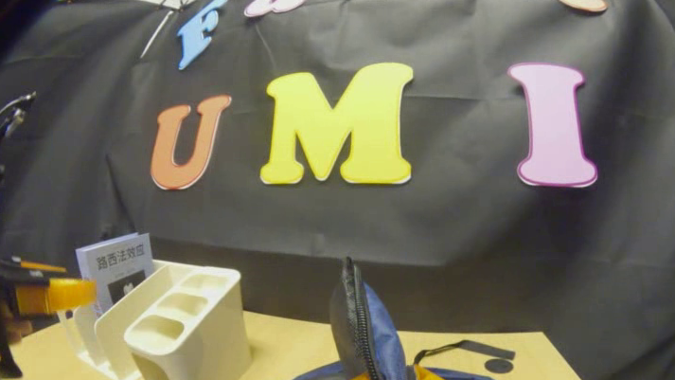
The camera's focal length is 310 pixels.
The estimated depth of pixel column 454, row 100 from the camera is 58.7 cm.
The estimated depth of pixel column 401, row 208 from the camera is 60.9 cm.
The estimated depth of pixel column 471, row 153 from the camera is 56.1 cm.
